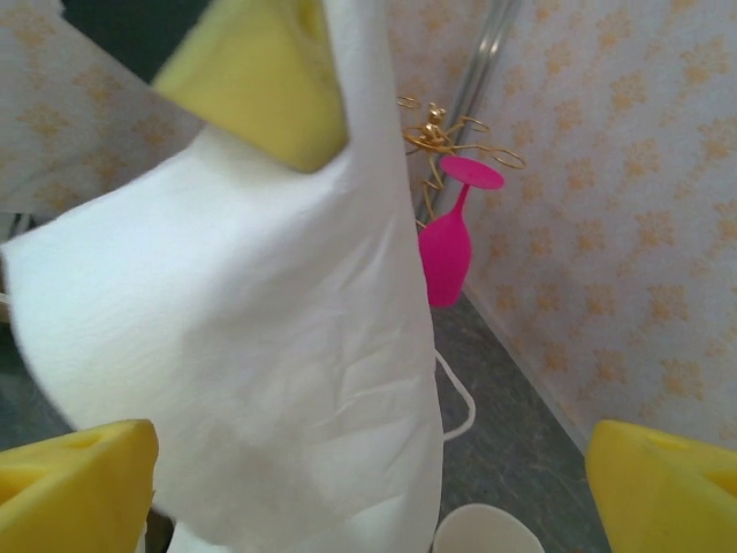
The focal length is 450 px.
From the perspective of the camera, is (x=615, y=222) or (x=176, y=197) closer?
(x=176, y=197)

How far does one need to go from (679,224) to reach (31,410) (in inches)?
30.27

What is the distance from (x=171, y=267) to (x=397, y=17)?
2.447 ft

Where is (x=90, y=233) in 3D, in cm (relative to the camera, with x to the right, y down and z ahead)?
(-7.2, -1.0, 11.4)

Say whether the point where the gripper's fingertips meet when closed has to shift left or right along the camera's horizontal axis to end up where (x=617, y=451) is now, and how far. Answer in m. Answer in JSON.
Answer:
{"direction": "right", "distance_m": 0.045}

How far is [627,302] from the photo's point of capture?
60.5 cm

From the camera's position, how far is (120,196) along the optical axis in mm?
120

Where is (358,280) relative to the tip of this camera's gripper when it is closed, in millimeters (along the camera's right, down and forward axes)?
(-4, -33, 28)

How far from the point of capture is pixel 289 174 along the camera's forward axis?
4.35 inches

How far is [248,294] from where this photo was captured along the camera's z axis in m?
0.108

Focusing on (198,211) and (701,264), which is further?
(701,264)

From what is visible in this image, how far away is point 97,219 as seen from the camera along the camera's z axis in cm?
11.6

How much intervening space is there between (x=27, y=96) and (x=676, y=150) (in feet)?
2.791

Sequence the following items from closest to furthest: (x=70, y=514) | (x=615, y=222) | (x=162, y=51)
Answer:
(x=70, y=514) < (x=162, y=51) < (x=615, y=222)

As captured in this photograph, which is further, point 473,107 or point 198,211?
point 473,107

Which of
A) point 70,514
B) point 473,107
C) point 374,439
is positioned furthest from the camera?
point 473,107

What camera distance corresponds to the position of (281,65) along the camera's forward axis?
9.2 cm

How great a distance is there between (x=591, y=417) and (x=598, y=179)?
0.348 meters

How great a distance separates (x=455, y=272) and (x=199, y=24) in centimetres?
47.7

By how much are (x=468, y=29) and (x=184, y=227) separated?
0.809 metres

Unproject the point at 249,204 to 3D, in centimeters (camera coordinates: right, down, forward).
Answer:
(-3.0, -1.7, 11.0)

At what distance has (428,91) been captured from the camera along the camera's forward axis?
827 mm

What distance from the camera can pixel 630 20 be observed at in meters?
0.584

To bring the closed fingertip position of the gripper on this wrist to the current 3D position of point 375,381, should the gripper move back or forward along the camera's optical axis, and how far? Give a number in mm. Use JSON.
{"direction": "forward", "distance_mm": 42}

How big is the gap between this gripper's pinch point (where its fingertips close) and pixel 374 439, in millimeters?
51

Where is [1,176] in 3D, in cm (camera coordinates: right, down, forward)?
(-55.5, -14.3, 66.6)

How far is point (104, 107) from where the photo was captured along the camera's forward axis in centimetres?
65.4
